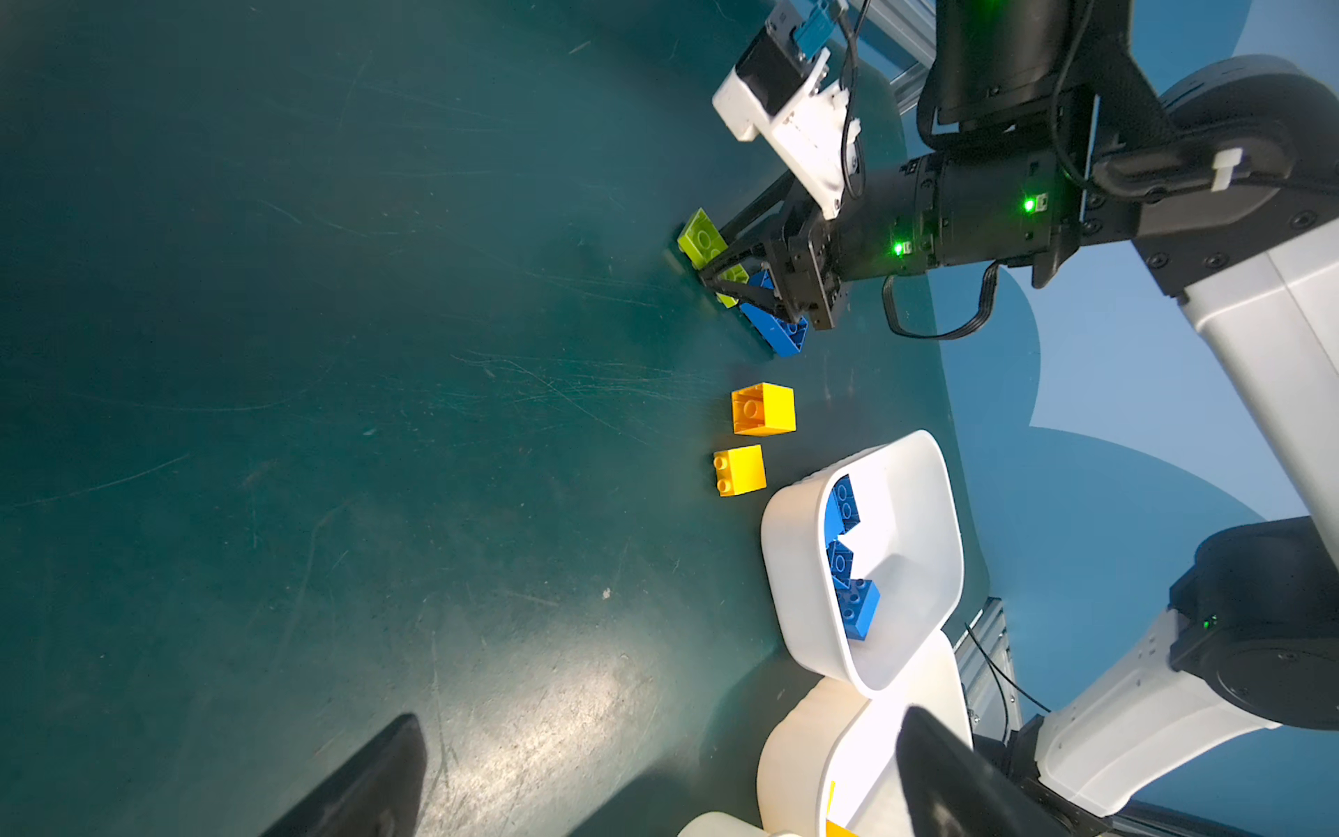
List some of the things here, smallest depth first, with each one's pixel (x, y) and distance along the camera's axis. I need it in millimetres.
yellow toy block: [739, 471], 346 mm
yellow toy block: [761, 409], 351 mm
blue toy block: [858, 605], 398 mm
blue toy block: [840, 558], 402 mm
blue toy block: [841, 512], 412 mm
white plastic bin: [906, 540], 504 mm

